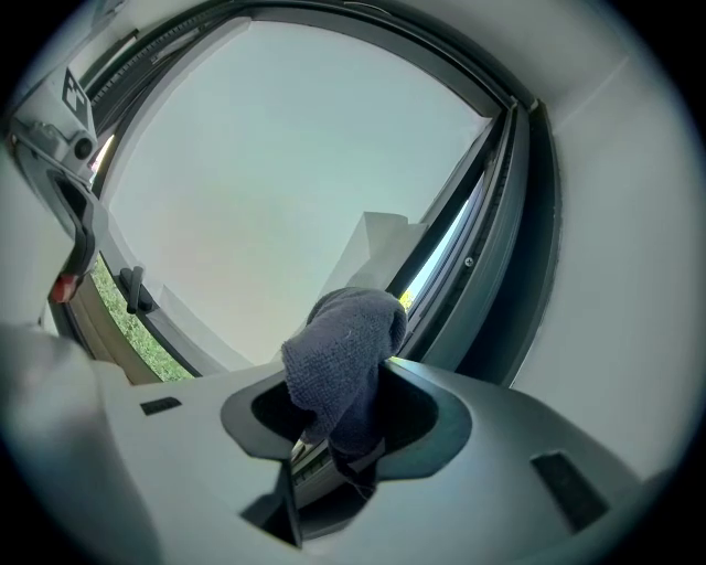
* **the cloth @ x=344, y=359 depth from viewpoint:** 66mm.
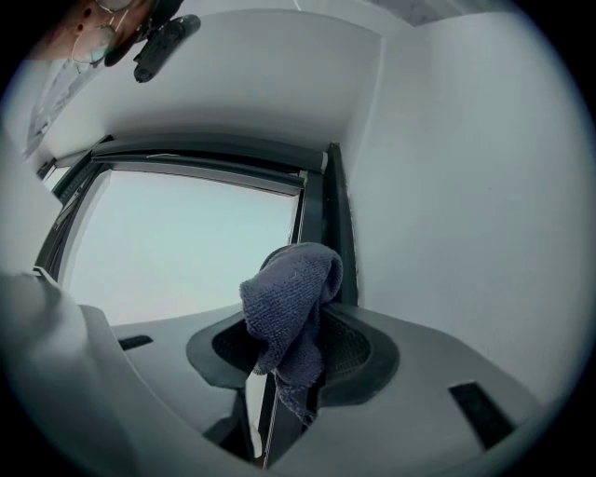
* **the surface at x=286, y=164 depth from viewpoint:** 262mm.
